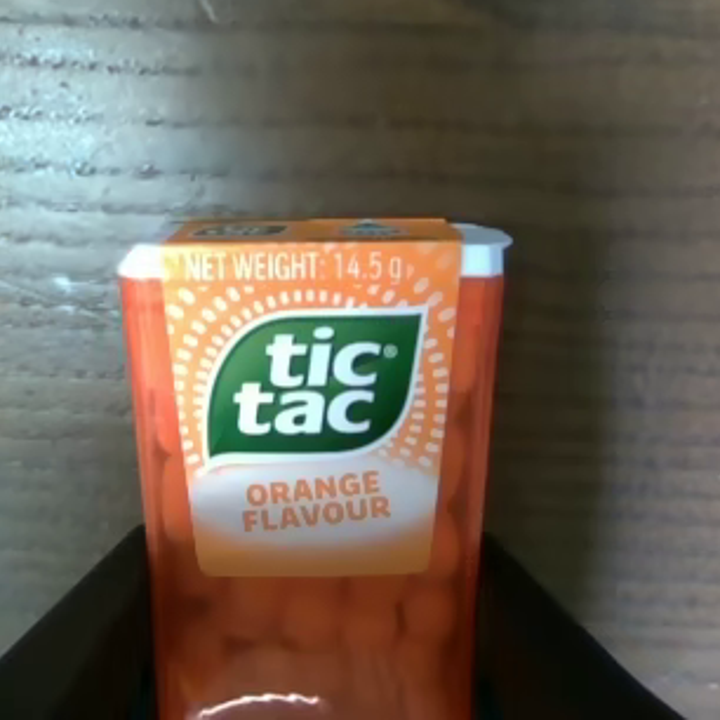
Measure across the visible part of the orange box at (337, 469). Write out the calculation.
Actual span ≈ 3.3 cm
Endpoints: (142, 469), (485, 469)
Span in pixels = 485 − 142 = 343 px
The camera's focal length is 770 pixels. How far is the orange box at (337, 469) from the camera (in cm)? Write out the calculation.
Distance from the camera = focal length × actual span / span in pixels = 770 × 3.3 / 343 = 7.4 cm
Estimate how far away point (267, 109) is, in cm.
8.3
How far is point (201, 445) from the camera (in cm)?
7.3
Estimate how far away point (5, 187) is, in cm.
8.4
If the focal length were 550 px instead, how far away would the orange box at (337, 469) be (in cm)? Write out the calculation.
Distance from the camera = focal length × actual span / span in pixels = 550 × 3.3 / 343 = 5.3 cm
